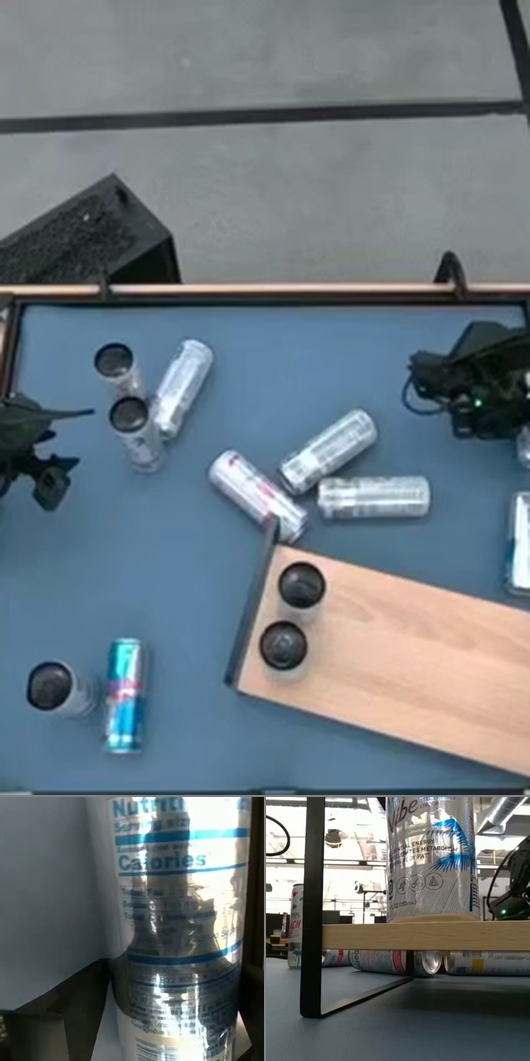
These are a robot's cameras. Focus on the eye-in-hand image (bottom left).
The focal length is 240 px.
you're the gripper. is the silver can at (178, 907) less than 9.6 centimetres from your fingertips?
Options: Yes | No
Yes
